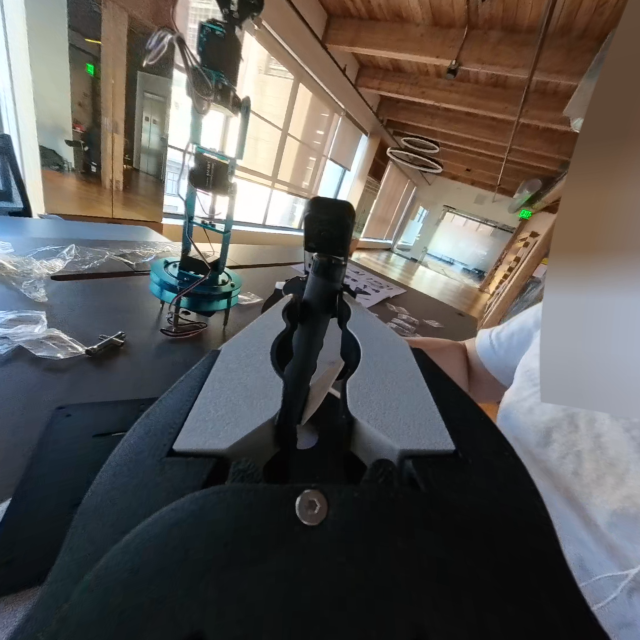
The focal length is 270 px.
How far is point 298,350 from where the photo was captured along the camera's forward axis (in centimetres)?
13.5

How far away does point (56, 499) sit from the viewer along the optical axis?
6.85 inches

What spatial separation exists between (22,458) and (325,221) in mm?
289

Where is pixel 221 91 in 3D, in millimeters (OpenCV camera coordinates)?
(-101, -236, 278)

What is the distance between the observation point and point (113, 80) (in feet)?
7.060

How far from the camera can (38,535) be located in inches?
6.21

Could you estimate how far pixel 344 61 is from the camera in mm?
4486

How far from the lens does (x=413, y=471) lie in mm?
60

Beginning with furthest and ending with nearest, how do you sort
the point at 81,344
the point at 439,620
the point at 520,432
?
the point at 81,344, the point at 520,432, the point at 439,620

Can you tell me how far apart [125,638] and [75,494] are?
0.210 meters

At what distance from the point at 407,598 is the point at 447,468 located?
0.086ft

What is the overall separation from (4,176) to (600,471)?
8.840ft

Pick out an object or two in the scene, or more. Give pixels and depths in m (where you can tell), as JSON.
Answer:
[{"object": "printed sheet", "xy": [374, 291]}, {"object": "black pen-shaped screwdriver", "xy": [304, 353], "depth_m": 0.138}, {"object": "metal cross key", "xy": [105, 343], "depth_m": 0.303}]

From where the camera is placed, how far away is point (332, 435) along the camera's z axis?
0.938ft

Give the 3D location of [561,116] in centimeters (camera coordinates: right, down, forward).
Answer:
(334.4, -282.3, 371.8)

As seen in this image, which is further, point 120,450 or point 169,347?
point 169,347

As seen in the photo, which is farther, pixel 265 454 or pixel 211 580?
pixel 265 454

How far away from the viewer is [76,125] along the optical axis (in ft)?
6.946
